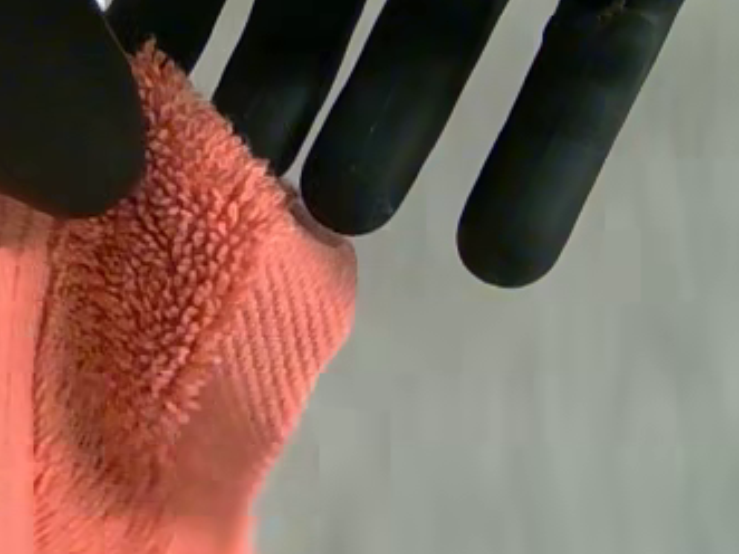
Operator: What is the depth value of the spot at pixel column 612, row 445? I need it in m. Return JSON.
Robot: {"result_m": 0.592}
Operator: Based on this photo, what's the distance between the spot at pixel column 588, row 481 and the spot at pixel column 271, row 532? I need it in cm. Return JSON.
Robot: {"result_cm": 21.1}
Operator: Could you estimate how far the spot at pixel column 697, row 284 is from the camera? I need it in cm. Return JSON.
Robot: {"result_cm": 60.3}
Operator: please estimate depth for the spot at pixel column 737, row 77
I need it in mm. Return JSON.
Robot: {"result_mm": 622}
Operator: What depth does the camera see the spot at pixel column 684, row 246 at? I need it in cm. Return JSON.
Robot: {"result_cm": 60.8}
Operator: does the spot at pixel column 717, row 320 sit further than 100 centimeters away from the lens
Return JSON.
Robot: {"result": false}
